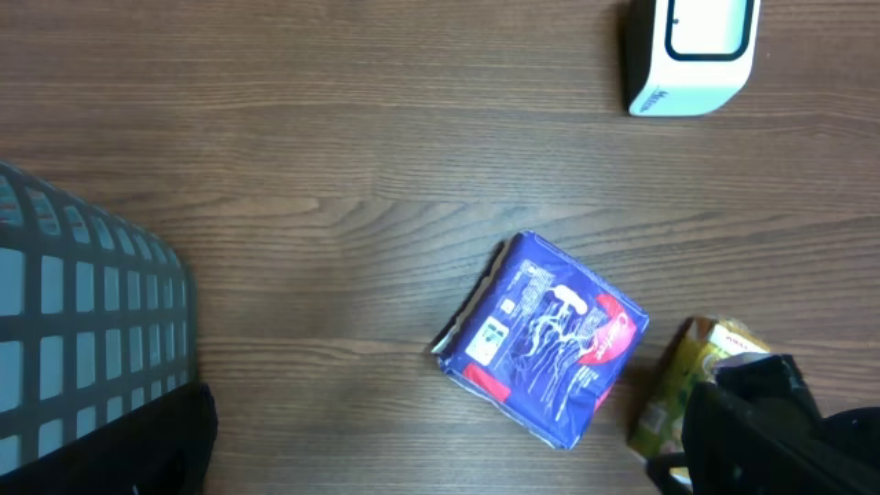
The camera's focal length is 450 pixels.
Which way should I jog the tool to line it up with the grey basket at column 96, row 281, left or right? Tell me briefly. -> Pretty sure it's left.
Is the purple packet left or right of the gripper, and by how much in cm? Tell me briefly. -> Approximately 7.1 cm right.
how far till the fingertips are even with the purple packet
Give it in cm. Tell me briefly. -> Approximately 20.0 cm.
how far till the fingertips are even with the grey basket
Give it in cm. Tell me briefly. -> The grey basket: 12.9 cm.
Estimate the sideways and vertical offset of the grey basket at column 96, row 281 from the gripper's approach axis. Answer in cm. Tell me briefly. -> The gripper should go 18.0 cm left and 4.4 cm down.
